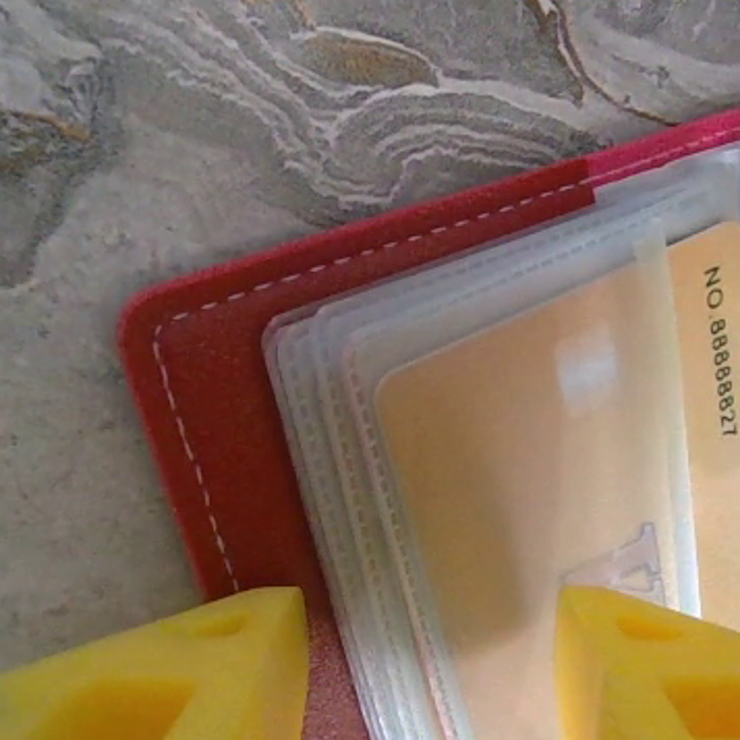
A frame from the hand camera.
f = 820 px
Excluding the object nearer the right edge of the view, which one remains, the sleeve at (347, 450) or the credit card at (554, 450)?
The sleeve.

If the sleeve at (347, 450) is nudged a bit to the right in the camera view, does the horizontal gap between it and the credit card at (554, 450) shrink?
Yes.

